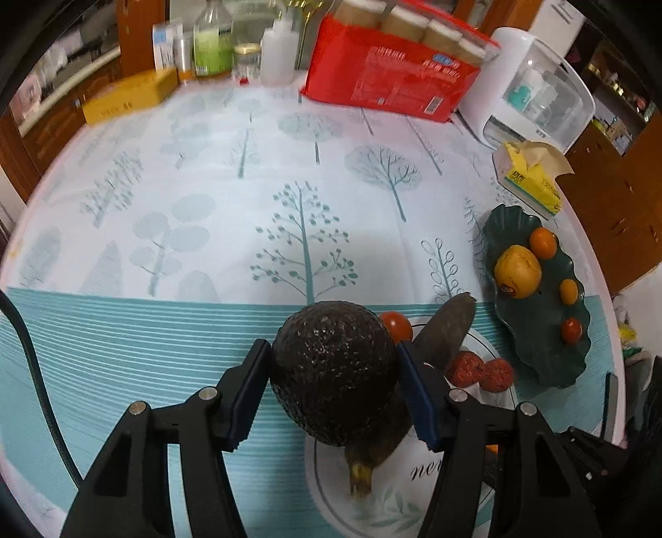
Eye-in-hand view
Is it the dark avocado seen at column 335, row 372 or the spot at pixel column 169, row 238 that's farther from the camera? The spot at pixel column 169, row 238
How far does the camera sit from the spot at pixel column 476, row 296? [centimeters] Approx. 22.0 centimeters
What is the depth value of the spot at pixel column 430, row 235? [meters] Approx. 0.240 meters
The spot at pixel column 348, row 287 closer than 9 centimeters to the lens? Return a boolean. False
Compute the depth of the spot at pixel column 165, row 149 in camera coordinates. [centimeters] Approx. 23.1 centimeters
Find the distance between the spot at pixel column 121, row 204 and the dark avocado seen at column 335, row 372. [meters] Approx. 0.264 meters
